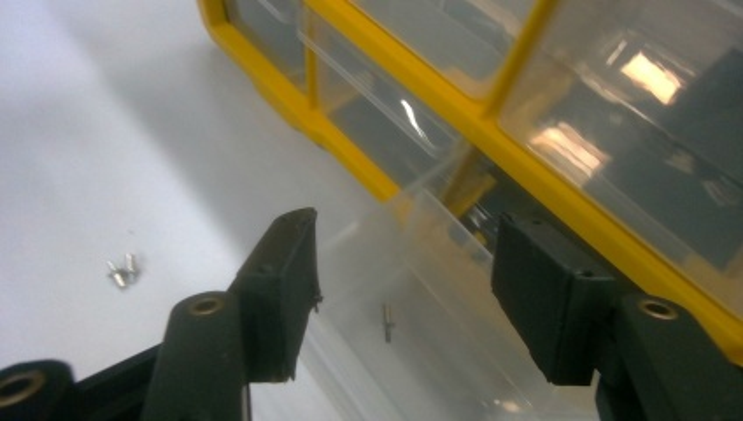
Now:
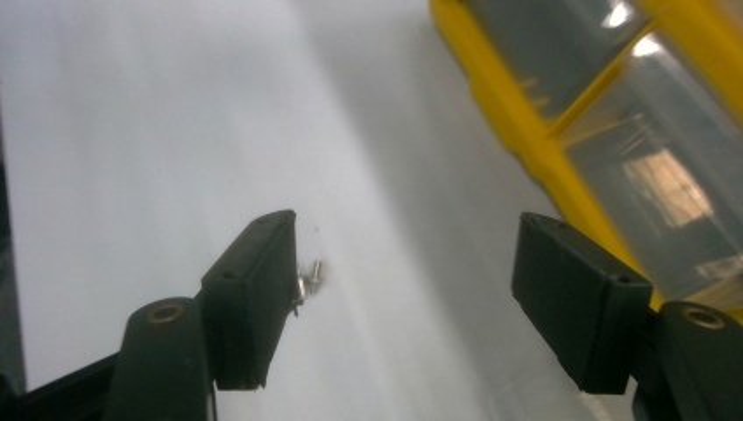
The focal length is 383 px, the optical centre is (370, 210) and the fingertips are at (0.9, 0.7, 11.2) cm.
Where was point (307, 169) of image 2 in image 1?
[116, 185]
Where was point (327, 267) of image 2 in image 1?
[143, 258]
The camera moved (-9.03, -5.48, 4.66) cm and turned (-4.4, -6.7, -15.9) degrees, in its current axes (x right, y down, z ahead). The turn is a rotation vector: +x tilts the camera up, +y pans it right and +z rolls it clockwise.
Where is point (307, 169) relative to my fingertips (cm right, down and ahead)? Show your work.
Match in image 1: (116, 185)
Lens distortion: small
Without the rotation = (116, 185) rotated by (4.4, 6.7, 15.9) degrees = (192, 99)
Parallax in x = 192 - 307 = -115 px
Pixels from centre = 192 - 370 = -178 px
Depth = (focal length * move right - pixels from centre * move ahead) / parallax = (383 * (-9.03) - (-178) * 4.66) / (-115) = (-3458.49 - (-829.48)) / (-115) = -2629.01 / (-115) = 22.9 cm
Right of the camera = (x - centre x) * depth / focal length = (307 - 370) * 22.9 / 383 = -3.8 cm
Down from the camera = (y - centre y) * depth / focal length = (169 - 210) * 22.9 / 383 = -2.5 cm
Offset = (right, down, depth) - fingertips = (-3.8, -2.5, 22.9) - (0.9, 0.7, 11.2) = (-4.7, -3.2, 11.7) cm
If I closed now, would that point be between the fingertips? no
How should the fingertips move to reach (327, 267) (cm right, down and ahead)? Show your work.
Match in image 1: (143, 258)
Lens distortion: small
Without the rotation = (143, 258) rotated by (4.4, 6.7, 15.9) degrees = (199, 173)
Parallax in x = 199 - 327 = -128 px
Pixels from centre = 199 - 370 = -171 px
Depth = (focal length * move right - pixels from centre * move ahead) / parallax = (383 * (-9.03) - (-171) * 4.66) / (-128) = (-3458.49 - (-796.86)) / (-128) = -2661.63 / (-128) = 20.8 cm
Right of the camera = (x - centre x) * depth / focal length = (327 - 370) * 20.8 / 383 = -2.3 cm
Down from the camera = (y - centre y) * depth / focal length = (267 - 210) * 20.8 / 383 = 3.1 cm
Offset = (right, down, depth) - fingertips = (-2.3, 3.1, 20.8) - (0.9, 0.7, 11.2) = (-3.2, 2.4, 9.6) cm
If I closed now, would that point be between the fingertips? no
